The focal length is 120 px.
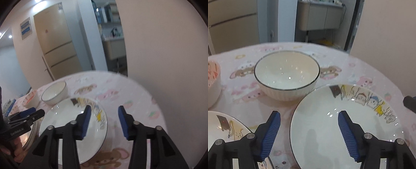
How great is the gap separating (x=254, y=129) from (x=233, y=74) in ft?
0.565

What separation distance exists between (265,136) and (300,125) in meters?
0.098

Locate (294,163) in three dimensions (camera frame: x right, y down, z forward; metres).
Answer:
(-0.025, 0.114, 0.139)

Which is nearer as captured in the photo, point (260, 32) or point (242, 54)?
point (242, 54)

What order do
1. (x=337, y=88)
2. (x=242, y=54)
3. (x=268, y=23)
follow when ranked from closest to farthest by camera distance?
(x=337, y=88) → (x=242, y=54) → (x=268, y=23)

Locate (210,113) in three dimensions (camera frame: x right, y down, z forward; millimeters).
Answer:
(-154, 46, 124)

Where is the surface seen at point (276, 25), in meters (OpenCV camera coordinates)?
(-0.422, -0.708, 1.230)

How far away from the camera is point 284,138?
0.167 m

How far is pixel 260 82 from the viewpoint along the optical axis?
0.541 ft

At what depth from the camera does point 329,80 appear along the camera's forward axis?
283 millimetres

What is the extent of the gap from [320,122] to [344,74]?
6.39 inches

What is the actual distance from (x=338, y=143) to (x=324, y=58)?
0.841 feet

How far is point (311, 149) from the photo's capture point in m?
0.158

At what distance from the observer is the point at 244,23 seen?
88.1 centimetres

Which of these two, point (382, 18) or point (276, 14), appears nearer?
point (382, 18)

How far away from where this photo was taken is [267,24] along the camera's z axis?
148.7 cm

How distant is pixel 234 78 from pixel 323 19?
1608 millimetres

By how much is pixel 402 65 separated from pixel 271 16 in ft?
5.014

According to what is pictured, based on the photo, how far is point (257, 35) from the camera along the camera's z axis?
41.59 inches

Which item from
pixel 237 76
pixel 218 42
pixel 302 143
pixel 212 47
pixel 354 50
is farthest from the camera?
pixel 212 47

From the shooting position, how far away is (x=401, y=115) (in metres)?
0.222

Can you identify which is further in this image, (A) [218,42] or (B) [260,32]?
(B) [260,32]

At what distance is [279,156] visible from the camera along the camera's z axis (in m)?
0.143
